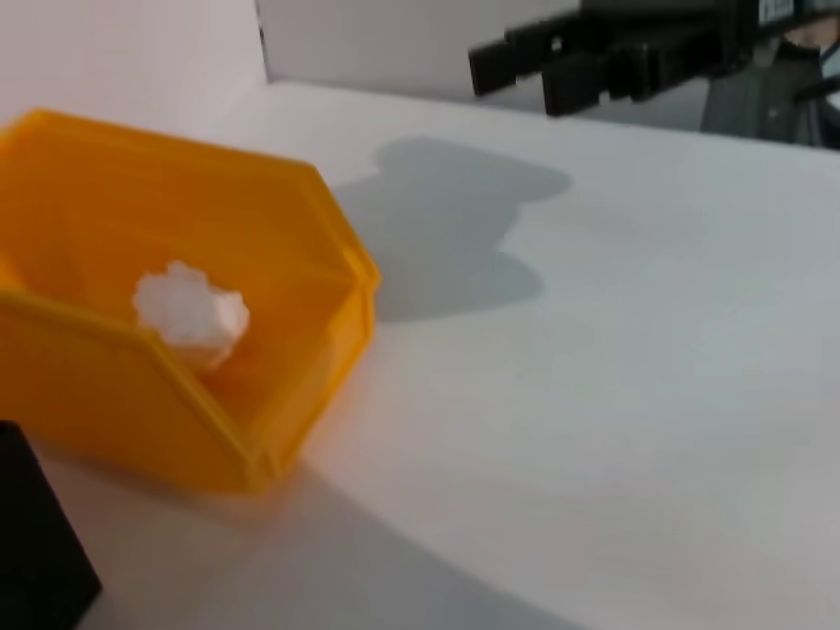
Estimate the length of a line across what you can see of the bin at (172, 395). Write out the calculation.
Real size ≈ 17.6 cm
Opposite edges: (138, 472), (205, 143)
Size in the image = √((205 - 138)² + (472 - 143)²) = 336 px
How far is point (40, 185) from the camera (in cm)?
46.8
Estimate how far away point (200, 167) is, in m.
0.428
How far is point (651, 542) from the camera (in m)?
0.377
